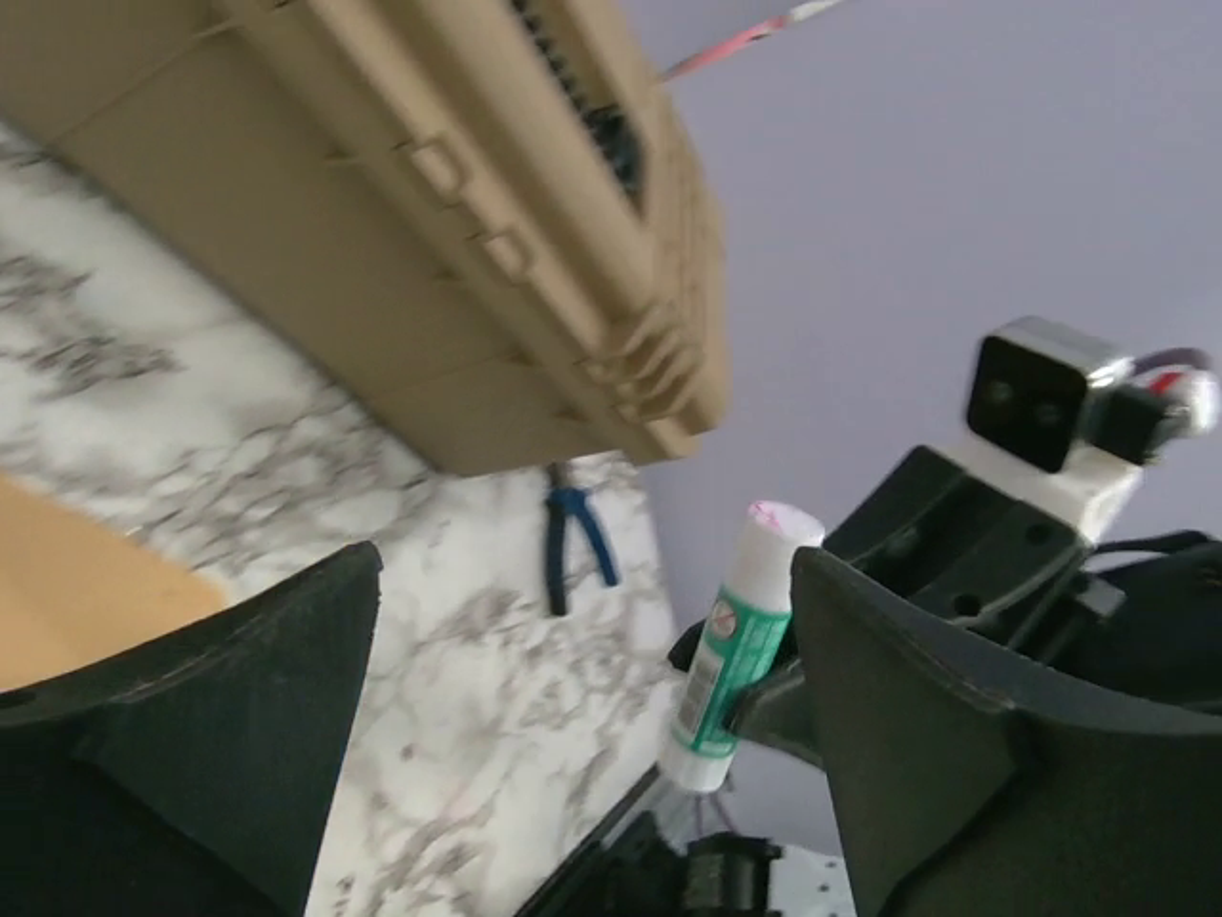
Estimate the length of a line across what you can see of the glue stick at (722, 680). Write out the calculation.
Physical size ≈ 8.0 cm
Opposite edges: (680, 788), (793, 506)
Size in the image = √((793 - 680)² + (788 - 506)²) = 304 px
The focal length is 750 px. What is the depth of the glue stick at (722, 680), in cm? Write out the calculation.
Distance = focal length × physical size / size in the image = 750 × 8.0 / 304 = 19.7 cm
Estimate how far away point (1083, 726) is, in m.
0.061
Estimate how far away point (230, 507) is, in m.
0.388
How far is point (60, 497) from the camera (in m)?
0.316
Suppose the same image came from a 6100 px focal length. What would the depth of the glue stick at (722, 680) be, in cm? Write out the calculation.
Distance = focal length × physical size / size in the image = 6100 × 8.0 / 304 = 160.5 cm
